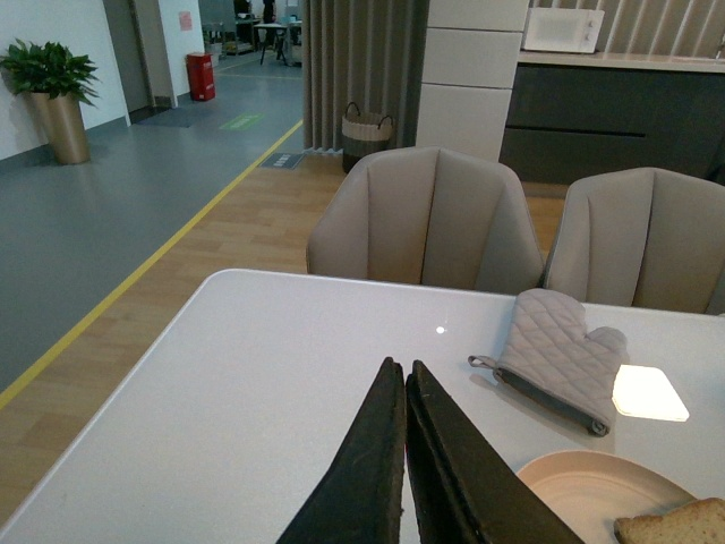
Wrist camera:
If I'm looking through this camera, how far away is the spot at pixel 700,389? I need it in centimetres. 58.0 cm.
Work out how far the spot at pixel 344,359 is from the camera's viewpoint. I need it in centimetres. 62.1 cm.
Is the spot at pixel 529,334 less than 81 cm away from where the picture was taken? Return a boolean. True
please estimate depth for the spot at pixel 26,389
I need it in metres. 1.477 m.
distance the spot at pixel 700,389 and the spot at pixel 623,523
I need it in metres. 0.278 m.
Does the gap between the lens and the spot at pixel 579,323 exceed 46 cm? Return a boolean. True
